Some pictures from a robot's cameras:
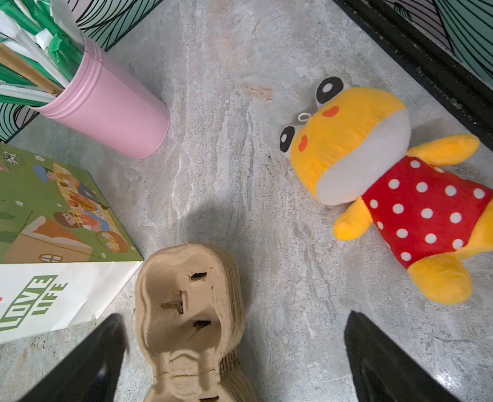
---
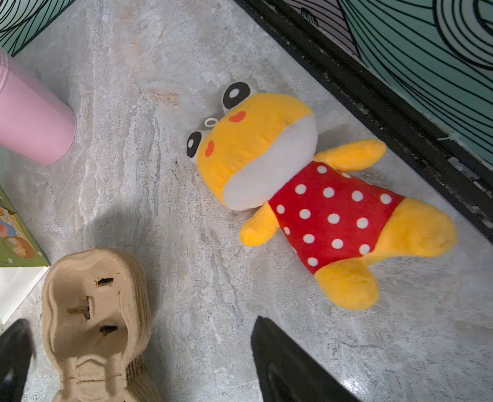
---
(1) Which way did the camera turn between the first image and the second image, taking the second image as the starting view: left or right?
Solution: left
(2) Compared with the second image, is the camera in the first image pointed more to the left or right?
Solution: left
